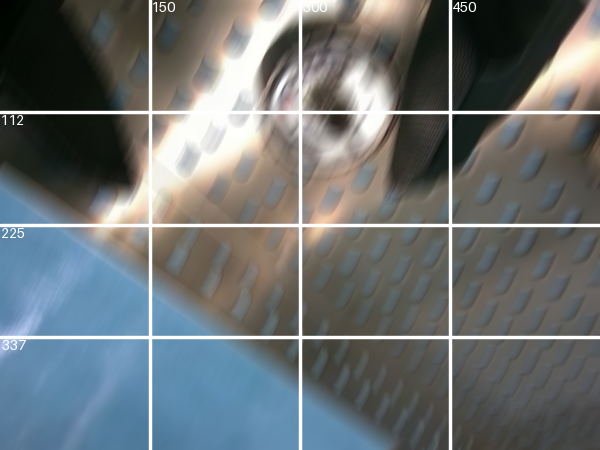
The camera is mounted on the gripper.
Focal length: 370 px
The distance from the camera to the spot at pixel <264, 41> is 11.8 cm.
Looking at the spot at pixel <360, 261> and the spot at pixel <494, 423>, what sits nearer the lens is the spot at pixel <360, 261>.
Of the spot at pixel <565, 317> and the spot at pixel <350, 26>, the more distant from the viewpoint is the spot at pixel <565, 317>.
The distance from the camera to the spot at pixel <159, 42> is 12.0 cm.
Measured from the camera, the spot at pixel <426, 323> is 19.4 cm away.
